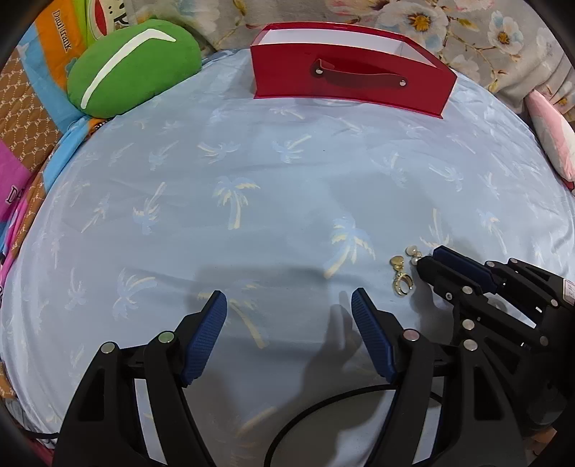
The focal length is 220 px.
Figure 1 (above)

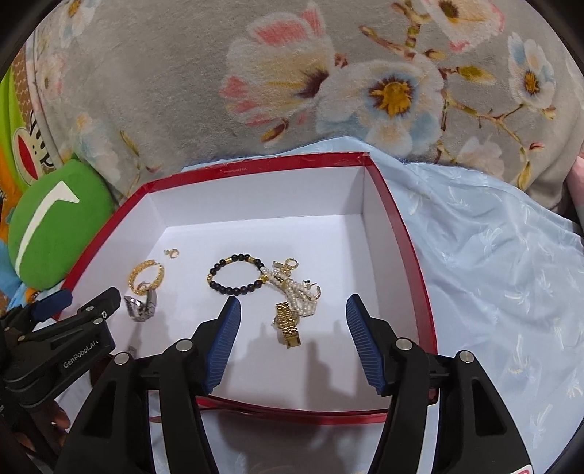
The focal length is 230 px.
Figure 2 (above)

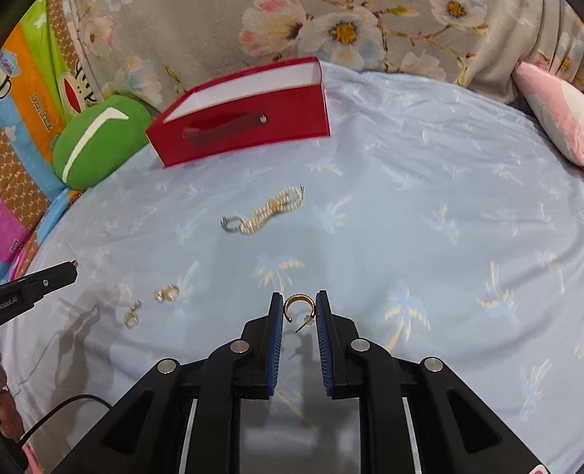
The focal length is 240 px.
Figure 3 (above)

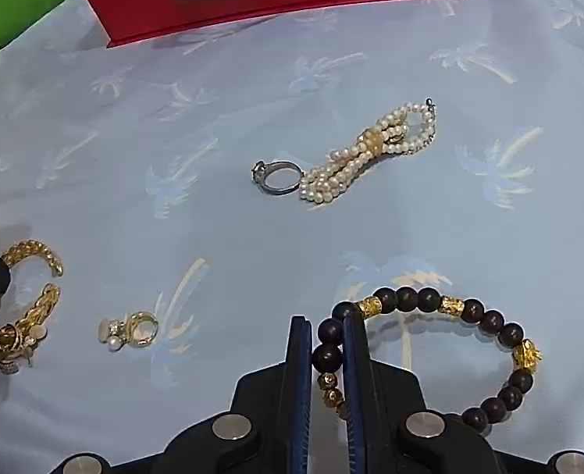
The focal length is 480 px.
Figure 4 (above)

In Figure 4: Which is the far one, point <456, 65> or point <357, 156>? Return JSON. {"answer": "point <456, 65>"}
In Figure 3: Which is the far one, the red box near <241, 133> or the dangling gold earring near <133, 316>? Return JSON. {"answer": "red box"}
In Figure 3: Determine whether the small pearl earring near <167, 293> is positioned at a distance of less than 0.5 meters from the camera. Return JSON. {"answer": true}
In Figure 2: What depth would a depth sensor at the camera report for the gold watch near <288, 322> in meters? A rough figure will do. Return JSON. {"answer_m": 0.19}
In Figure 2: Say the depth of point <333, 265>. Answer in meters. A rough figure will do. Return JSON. {"answer_m": 0.24}
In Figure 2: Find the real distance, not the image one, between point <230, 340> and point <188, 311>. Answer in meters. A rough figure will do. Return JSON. {"answer_m": 0.15}
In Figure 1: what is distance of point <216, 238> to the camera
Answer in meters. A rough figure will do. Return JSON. {"answer_m": 0.16}
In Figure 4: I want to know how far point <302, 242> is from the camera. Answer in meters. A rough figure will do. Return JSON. {"answer_m": 0.20}
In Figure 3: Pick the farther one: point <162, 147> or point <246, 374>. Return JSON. {"answer": "point <162, 147>"}
